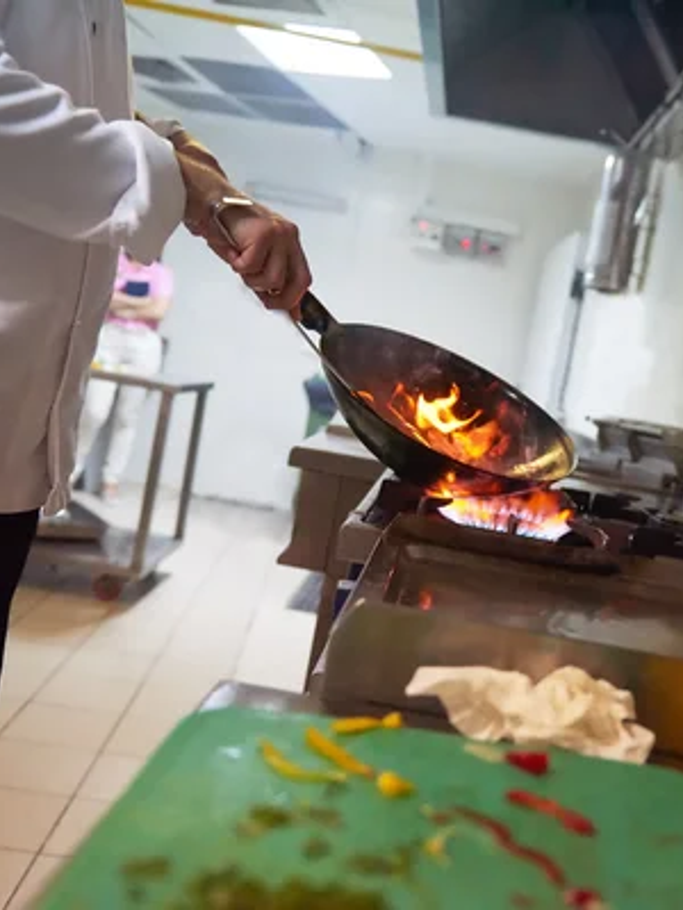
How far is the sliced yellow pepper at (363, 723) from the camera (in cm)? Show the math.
Edge pixels: (331, 728), (403, 719)
Physical span ≈ 4.0 cm
Apparent span = sqrt((403 - 331)^2 + (728 - 719)^2) = 73 px
Focal length ≈ 1040 px
Depth = focal length * physical span / apparent span = 1040 * 4.0 / 73 = 57.0 cm
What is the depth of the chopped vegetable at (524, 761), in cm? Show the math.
Edge pixels: (505, 760), (549, 762)
Physical span ≈ 2.4 cm
Apparent span = sqrt((549 - 505)^2 + (762 - 760)^2) = 44 px
Depth = focal length * physical span / apparent span = 1040 * 2.4 / 44 = 56.7 cm
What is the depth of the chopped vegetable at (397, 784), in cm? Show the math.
Edge pixels: (376, 786), (413, 786)
Physical span ≈ 1.9 cm
Apparent span = 413 - 376 = 37 px
Depth = focal length * physical span / apparent span = 1040 * 1.9 / 37 = 53.4 cm
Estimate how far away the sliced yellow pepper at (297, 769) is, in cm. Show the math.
Edge pixels: (258, 743), (344, 781)
Physical span ≈ 4.7 cm
Apparent span = sqrt((344 - 258)^2 + (781 - 743)^2) = 94 px
Depth = focal length * physical span / apparent span = 1040 * 4.7 / 94 = 52.0 cm
